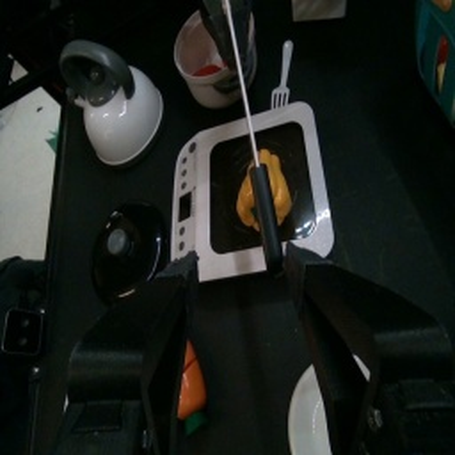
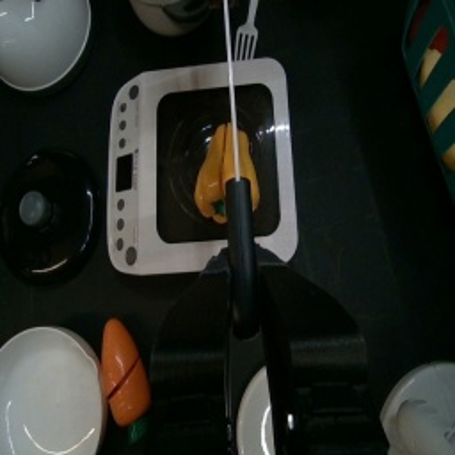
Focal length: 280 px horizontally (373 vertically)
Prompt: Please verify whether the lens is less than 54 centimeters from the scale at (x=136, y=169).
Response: yes

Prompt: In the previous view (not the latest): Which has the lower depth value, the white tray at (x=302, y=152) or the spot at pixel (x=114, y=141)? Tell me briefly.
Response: Pretty sure it's the white tray at (x=302, y=152).

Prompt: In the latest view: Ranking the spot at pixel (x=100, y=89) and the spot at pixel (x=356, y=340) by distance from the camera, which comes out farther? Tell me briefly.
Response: The spot at pixel (x=100, y=89) is the farther one.

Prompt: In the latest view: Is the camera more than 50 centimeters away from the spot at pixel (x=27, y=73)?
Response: no

